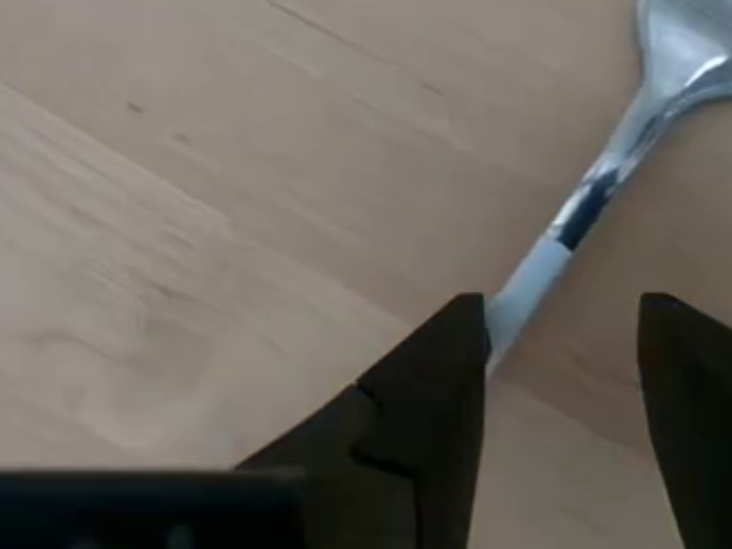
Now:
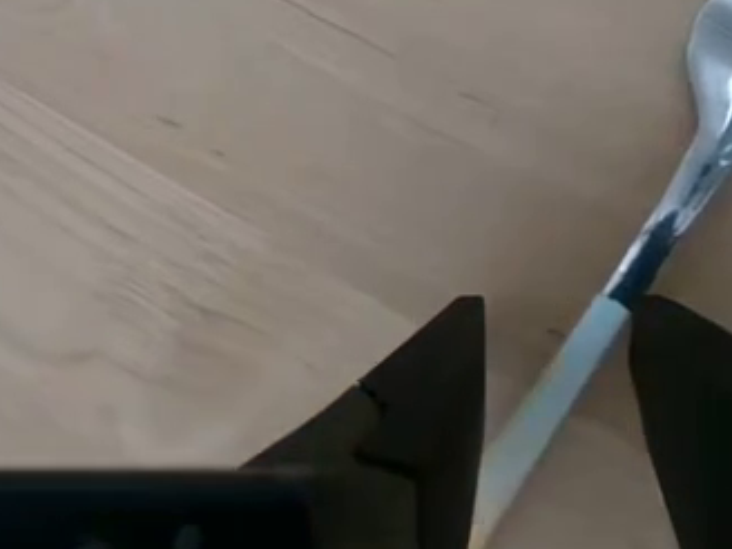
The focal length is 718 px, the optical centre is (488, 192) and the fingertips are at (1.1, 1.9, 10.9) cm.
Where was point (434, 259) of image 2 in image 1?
[386, 238]
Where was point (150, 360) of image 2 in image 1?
[116, 340]
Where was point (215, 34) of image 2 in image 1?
[181, 23]
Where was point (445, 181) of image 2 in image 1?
[399, 162]
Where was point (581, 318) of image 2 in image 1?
[507, 282]
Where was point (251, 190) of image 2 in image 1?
[215, 175]
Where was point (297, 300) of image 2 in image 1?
[259, 281]
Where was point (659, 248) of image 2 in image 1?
[598, 198]
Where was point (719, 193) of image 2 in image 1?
[660, 143]
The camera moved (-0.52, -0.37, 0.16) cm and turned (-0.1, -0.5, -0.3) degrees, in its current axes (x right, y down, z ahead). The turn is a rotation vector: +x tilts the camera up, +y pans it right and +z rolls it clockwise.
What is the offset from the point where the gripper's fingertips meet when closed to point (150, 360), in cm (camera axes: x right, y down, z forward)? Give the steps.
Match in image 1: (116, 340)
Lens distortion: small
Without the rotation = (116, 340) rotated by (0.1, 0.5, 0.3) degrees = (123, 336)
Parallax in x = 123 - 150 = -27 px
Pixels from centre = 123 - 488 = -365 px
Depth = (focal length * move right - pixels from centre * move ahead) / parallax = (718 * (-0.52) - (-365) * 0.16) / (-27) = (-373.36 - (-58.4)) / (-27) = -314.96 / (-27) = 11.7 cm
Right of the camera = (x - centre x) * depth / focal length = (150 - 488) * 11.7 / 718 = -5.5 cm
Down from the camera = (y - centre y) * depth / focal length = (360 - 192) * 11.7 / 718 = 2.7 cm
Offset = (right, down, depth) - fingertips = (-5.5, 2.7, 11.7) - (1.1, 1.9, 10.9) = (-6.6, 0.8, 0.8) cm
Between the fingers? no
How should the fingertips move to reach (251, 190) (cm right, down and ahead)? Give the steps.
Match in image 1: (215, 175)
Lens distortion: small
Without the rotation = (215, 175) rotated by (0.1, 0.5, 0.3) degrees = (222, 172)
Parallax in x = 222 - 251 = -29 px
Pixels from centre = 222 - 488 = -266 px
Depth = (focal length * move right - pixels from centre * move ahead) / parallax = (718 * (-0.52) - (-266) * 0.16) / (-29) = (-373.36 - (-42.56)) / (-29) = -330.8 / (-29) = 11.4 cm
Right of the camera = (x - centre x) * depth / focal length = (251 - 488) * 11.4 / 718 = -3.8 cm
Down from the camera = (y - centre y) * depth / focal length = (190 - 192) * 11.4 / 718 = 0.0 cm
Offset = (right, down, depth) - fingertips = (-3.8, 0.0, 11.4) - (1.1, 1.9, 10.9) = (-4.9, -1.9, 0.5) cm
Between the fingers? maybe
